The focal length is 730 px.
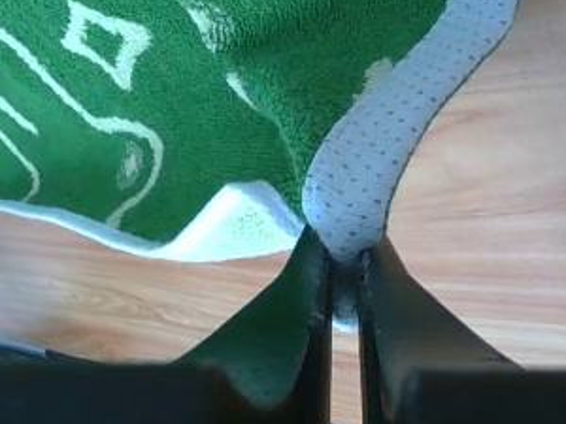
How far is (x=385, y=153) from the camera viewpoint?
134 mm

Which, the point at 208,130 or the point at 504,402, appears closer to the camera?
the point at 504,402

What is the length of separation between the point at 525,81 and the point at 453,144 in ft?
0.107

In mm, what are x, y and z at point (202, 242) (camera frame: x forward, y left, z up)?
(274, 29, -10)

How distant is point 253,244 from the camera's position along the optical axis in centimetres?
26.4

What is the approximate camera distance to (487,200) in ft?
0.663

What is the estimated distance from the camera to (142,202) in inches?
11.58

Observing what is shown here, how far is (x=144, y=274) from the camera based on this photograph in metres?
0.384

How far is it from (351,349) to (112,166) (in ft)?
0.616

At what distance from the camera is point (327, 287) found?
0.365ft

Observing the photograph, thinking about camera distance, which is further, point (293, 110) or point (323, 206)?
point (293, 110)

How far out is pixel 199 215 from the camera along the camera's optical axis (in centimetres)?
26.9

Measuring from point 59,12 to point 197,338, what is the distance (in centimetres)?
21.8

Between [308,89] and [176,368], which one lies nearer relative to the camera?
[176,368]

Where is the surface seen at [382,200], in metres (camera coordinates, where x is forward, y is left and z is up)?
(0.131, -0.018, 0.002)

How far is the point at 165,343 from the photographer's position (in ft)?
1.467

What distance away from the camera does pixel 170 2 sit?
0.205m

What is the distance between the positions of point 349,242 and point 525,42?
0.217ft

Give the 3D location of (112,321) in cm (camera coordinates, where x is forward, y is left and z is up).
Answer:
(46.9, 10.3, -6.6)

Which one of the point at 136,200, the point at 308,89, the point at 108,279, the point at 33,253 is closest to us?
the point at 308,89

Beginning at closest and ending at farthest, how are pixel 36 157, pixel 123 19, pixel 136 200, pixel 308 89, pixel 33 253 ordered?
pixel 308 89 → pixel 123 19 → pixel 136 200 → pixel 36 157 → pixel 33 253

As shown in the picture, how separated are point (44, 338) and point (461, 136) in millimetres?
477

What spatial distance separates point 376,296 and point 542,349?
16.0 cm
